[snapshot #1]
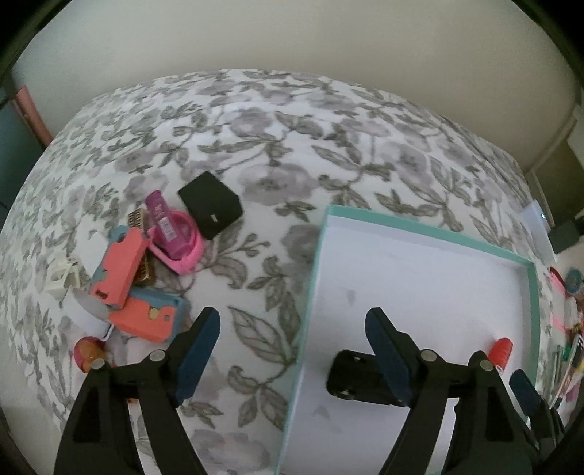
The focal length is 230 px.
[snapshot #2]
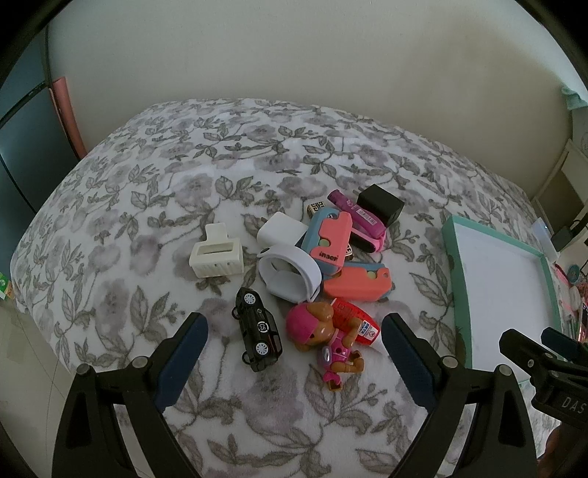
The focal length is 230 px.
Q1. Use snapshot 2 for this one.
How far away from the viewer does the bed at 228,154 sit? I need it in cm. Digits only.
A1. 35.1

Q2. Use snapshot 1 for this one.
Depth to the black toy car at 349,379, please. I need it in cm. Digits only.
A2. 12.7

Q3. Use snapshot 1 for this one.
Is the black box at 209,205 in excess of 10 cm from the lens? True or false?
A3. true

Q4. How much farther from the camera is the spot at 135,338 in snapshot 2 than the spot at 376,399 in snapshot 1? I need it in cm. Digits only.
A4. 6.2

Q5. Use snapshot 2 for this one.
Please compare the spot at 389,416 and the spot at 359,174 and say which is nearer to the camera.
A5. spot at 389,416

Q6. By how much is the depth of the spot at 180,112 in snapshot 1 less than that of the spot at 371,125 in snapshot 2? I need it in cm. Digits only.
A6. 16.0

